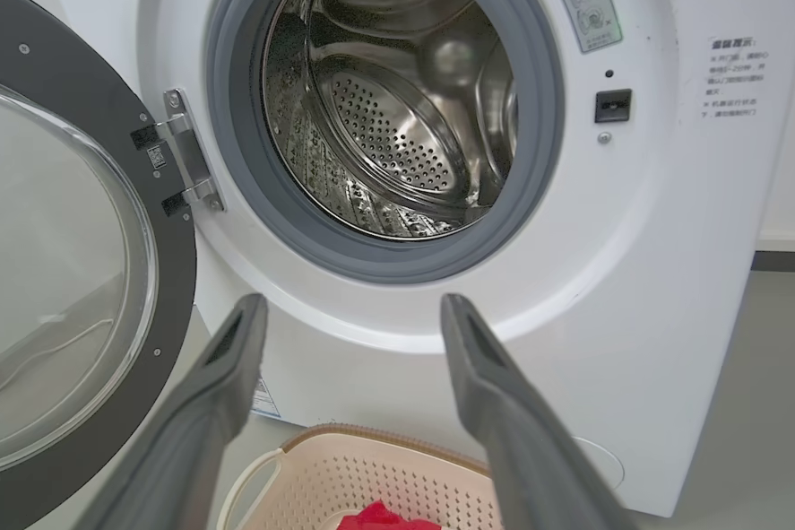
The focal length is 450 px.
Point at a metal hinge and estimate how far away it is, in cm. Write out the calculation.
Location: (175, 131)
Endpoints: (164, 97), (203, 203)
Span in pixels = √((203 − 164)² + (203 − 97)²) = 113 px
True span ≈ 12.0 cm
Depth = focal length × true span / span in pixels = 450 × 12.0 / 113 = 47.8 cm
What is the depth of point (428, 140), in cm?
77.1
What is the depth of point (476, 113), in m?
0.720
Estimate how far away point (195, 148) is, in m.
0.500
